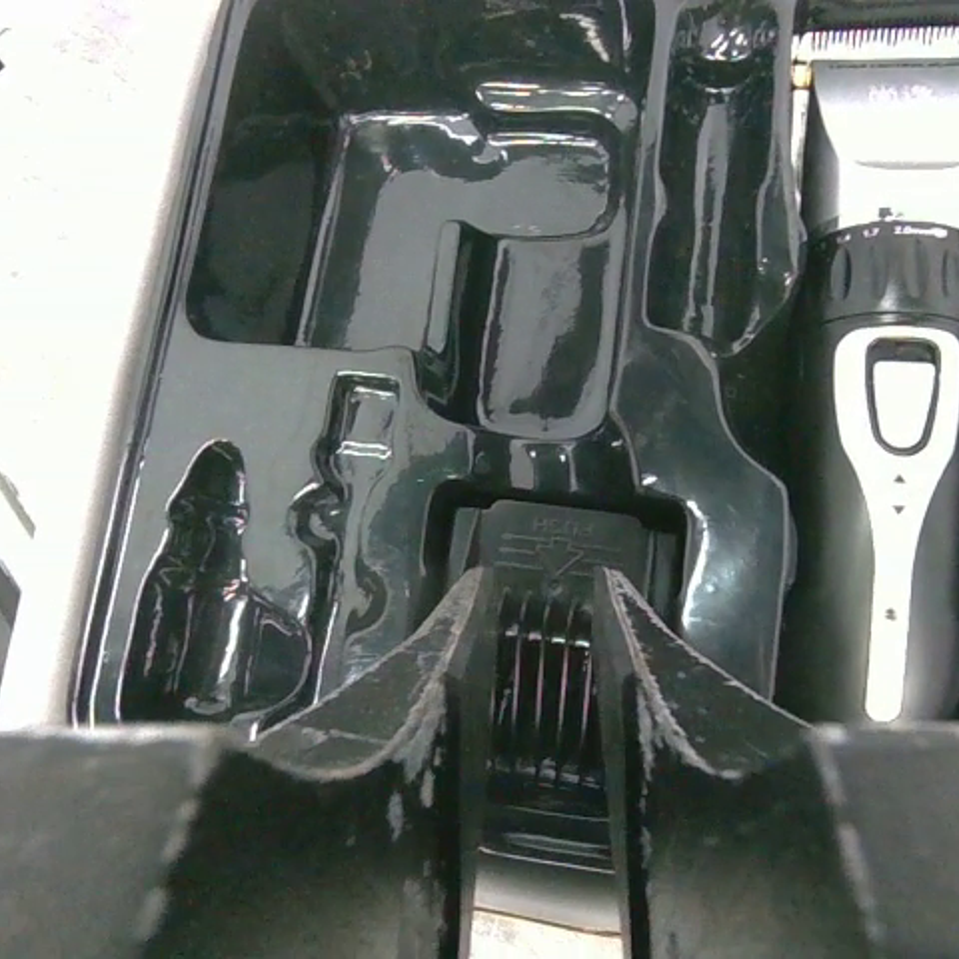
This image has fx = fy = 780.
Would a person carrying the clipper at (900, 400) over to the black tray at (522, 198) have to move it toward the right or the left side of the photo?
left
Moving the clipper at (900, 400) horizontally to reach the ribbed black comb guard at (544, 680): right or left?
left
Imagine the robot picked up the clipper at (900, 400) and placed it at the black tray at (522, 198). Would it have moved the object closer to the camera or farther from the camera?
farther
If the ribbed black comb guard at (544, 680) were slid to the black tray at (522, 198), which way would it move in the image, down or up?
up
